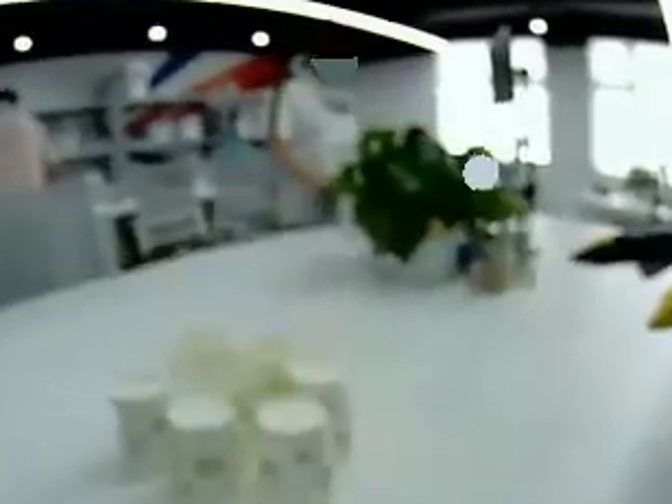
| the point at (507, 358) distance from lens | 59 cm |
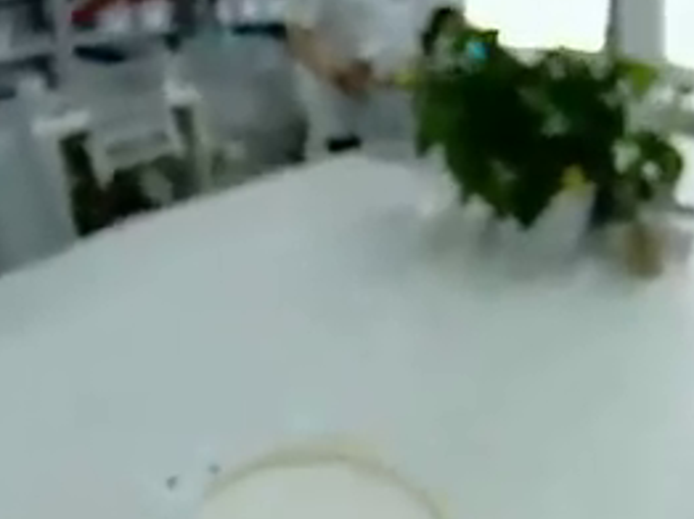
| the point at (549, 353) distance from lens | 54 cm |
